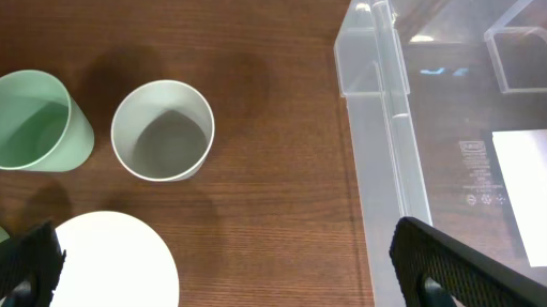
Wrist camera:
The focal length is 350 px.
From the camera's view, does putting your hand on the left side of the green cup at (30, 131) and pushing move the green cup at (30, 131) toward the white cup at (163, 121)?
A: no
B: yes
B
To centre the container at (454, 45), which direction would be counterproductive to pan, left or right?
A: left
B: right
A
